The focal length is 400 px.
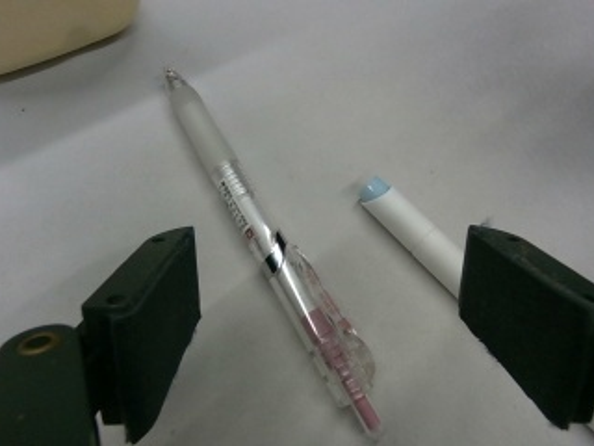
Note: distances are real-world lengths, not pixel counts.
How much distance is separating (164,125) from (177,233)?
0.080 m

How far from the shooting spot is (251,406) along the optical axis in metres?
0.114

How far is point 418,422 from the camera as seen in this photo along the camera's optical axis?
0.391 ft

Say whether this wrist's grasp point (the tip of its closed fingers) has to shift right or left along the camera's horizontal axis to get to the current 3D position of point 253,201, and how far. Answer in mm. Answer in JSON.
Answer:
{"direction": "left", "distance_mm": 25}

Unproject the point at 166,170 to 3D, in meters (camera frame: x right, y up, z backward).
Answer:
(-0.047, 0.019, -0.146)

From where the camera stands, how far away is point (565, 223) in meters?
0.167

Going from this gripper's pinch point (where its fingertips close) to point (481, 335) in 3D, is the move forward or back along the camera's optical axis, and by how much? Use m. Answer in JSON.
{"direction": "back", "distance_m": 0.023}

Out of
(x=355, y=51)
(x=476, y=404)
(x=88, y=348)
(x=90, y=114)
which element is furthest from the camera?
(x=355, y=51)

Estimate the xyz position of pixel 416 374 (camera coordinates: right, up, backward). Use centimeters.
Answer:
(3.8, -4.8, -12.6)

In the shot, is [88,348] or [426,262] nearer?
[88,348]

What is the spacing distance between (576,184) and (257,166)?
0.469 ft

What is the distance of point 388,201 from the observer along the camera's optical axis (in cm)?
14.3

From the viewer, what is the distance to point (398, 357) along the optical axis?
0.128 meters

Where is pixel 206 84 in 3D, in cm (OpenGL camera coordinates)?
(-3.8, 5.8, -17.0)

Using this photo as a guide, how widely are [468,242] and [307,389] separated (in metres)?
0.063

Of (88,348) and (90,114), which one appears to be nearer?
(88,348)

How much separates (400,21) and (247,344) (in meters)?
0.187

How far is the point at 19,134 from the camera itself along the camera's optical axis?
143 millimetres

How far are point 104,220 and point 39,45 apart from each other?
0.233ft

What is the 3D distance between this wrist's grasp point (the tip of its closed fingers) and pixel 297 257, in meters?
0.022

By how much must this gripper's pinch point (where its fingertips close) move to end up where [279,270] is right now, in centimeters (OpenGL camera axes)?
(-1.6, -0.7, -1.5)

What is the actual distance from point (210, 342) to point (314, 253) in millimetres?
45

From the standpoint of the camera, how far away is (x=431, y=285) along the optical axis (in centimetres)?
14.2

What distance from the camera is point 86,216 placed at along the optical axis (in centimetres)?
13.3

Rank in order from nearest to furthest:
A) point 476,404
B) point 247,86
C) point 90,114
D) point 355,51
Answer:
point 476,404 → point 90,114 → point 247,86 → point 355,51

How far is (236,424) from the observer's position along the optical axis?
0.111m

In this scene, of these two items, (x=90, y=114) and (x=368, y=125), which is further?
(x=368, y=125)
